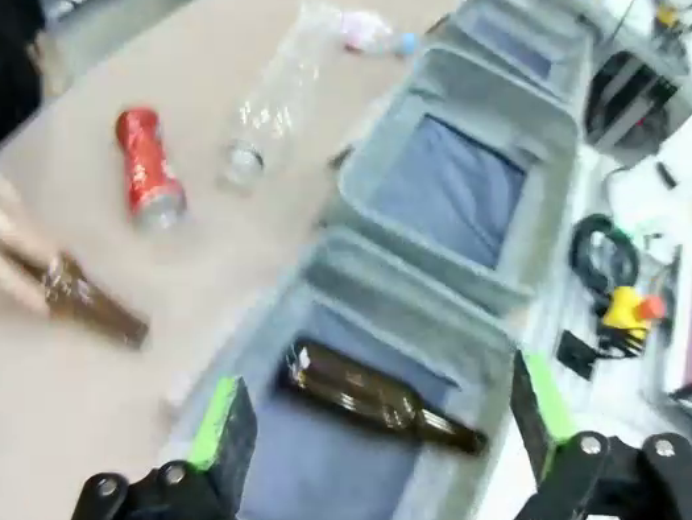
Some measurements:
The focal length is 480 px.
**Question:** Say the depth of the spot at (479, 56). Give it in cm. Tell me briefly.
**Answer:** Looking through the camera, the spot at (479, 56) is about 60.6cm away.

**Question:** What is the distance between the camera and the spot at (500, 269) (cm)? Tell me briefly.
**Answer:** The camera is separated from the spot at (500, 269) by 50.8cm.

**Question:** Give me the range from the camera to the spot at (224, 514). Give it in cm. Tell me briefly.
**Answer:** From where the picture was taken, the spot at (224, 514) is about 9.3cm away.

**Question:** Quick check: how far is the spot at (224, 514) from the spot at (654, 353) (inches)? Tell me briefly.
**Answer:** Measured in 3D, the distance from the spot at (224, 514) to the spot at (654, 353) is 34.9in.

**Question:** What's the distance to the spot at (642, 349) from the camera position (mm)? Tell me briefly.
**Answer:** The depth of the spot at (642, 349) is 693mm.

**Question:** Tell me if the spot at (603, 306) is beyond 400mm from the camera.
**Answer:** Yes

